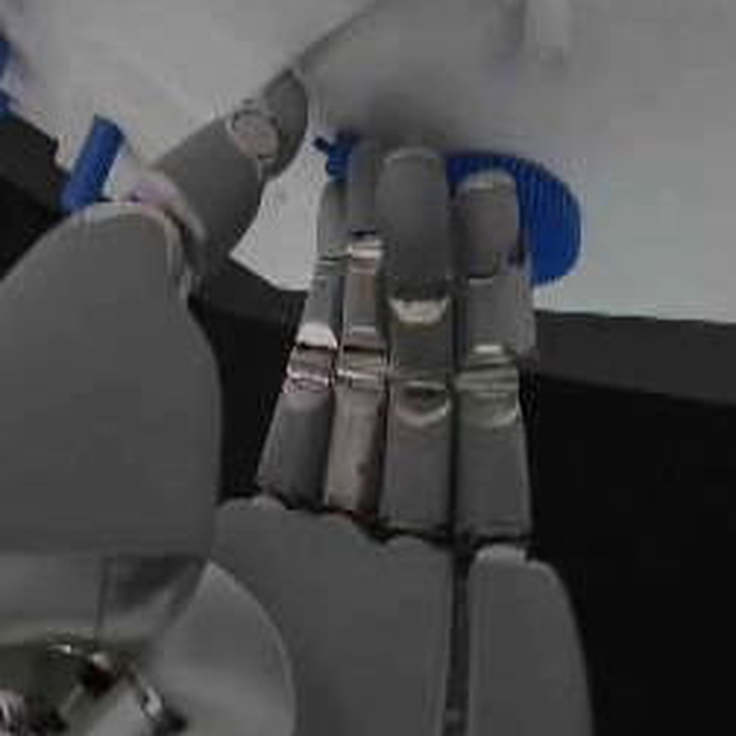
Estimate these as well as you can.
**Which is nearer in depth, the spot at (523, 21) or the spot at (300, 89)?**
The spot at (523, 21)

**How far off is the spot at (464, 86) from the spot at (523, 21) (inches)? Round it.**
1 inch

**Checking: how far is the spot at (98, 60) from the spot at (423, 83) (inches)? Round it.**
5 inches

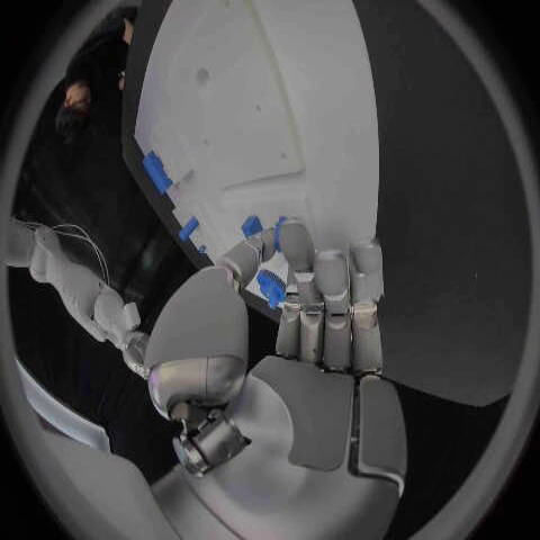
**Which is nearer in depth, the spot at (397, 303) or the spot at (198, 174)?**
The spot at (397, 303)

**How far off is the spot at (389, 188) from the spot at (397, 303) (inches)? Round it.**
4 inches

**Checking: how far is the spot at (198, 174) from the spot at (399, 345) (inches)? Round it.**
14 inches

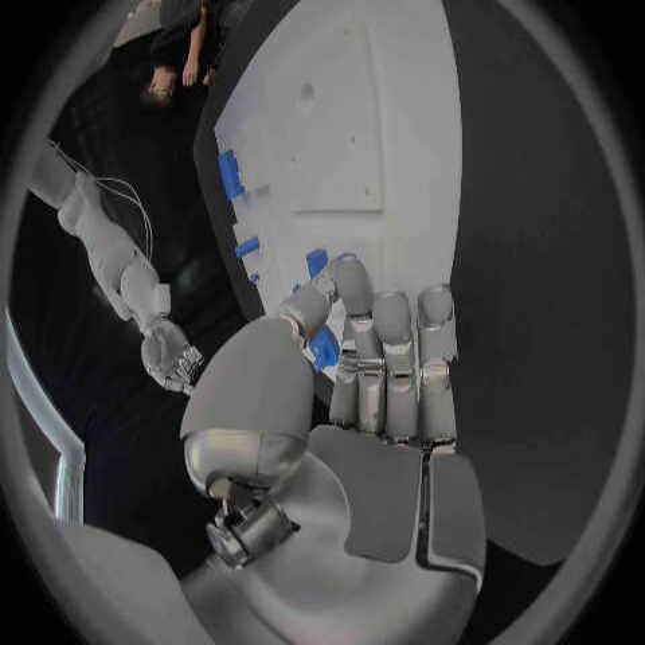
**Which is nearer in depth, the spot at (401, 269) or the spot at (333, 328)?**
The spot at (401, 269)

**How far off is the spot at (462, 414) from the spot at (437, 194) (inches)? Round it.**
6 inches

**Checking: how far is the spot at (401, 269) from the spot at (165, 238) (inches)? Round it.**
38 inches

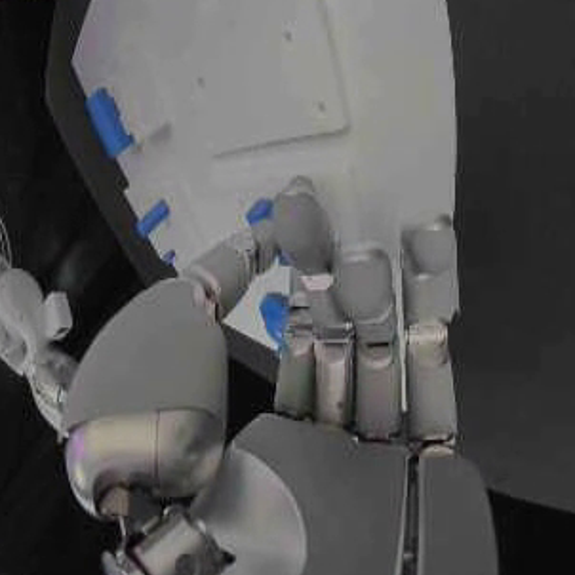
**Which is nearer in depth, the spot at (383, 52) or the spot at (326, 130)?**
The spot at (383, 52)

**How far off is the spot at (383, 61) from the spot at (200, 195) (inches)? Round it.**
7 inches

**Checking: how far is the spot at (75, 158) from the spot at (383, 52) (inches)? Round it.**
30 inches

